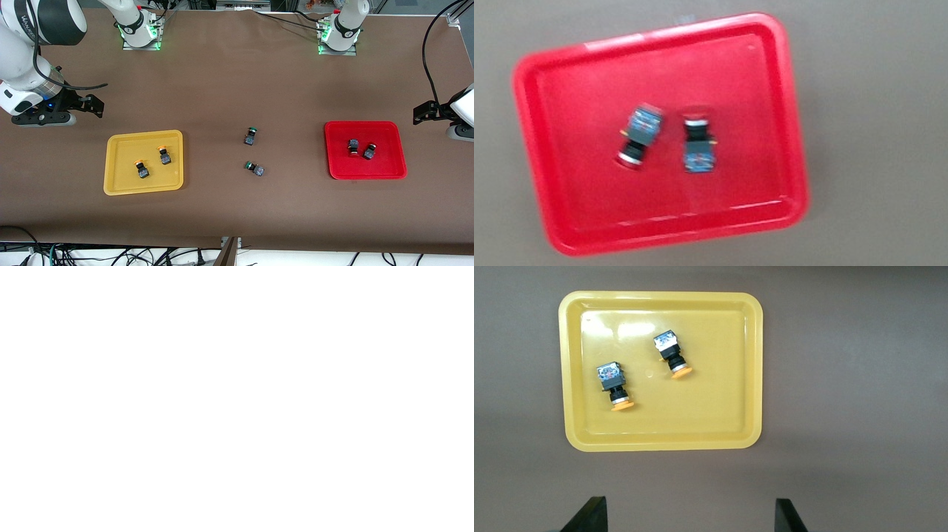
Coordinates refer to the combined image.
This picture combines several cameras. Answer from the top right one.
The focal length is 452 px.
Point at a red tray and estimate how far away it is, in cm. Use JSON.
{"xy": [565, 176], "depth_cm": 58.7}
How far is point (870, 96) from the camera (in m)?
0.544
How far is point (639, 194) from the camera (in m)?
0.584
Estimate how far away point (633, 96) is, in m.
0.565
